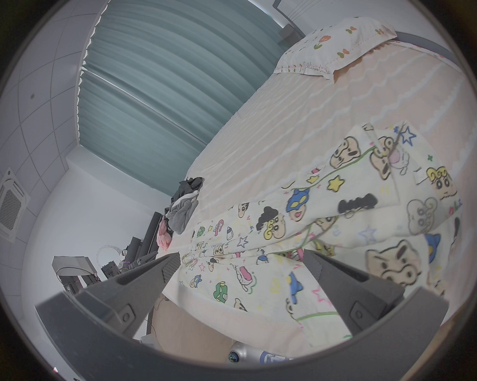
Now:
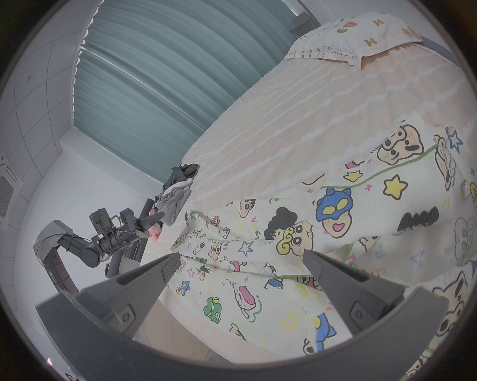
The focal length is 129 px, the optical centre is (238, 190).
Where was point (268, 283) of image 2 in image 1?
[258, 259]
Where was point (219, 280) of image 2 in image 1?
[225, 266]
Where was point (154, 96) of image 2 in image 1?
[157, 115]
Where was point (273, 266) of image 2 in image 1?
[263, 249]
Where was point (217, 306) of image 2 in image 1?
[224, 288]
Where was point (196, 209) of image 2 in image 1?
[203, 216]
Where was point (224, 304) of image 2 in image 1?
[229, 285]
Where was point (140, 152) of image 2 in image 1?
[146, 167]
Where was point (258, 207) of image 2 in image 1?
[250, 208]
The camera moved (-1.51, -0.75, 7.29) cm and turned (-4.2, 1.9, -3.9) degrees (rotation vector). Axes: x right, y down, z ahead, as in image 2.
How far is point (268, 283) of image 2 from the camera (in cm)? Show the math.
In image 1: (258, 259)
Lens distortion: too large to triangulate
Depth by eye: about 12.5 cm
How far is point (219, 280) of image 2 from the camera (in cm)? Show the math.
In image 1: (225, 266)
Lens distortion: too large to triangulate
Depth by eye: about 18.5 cm
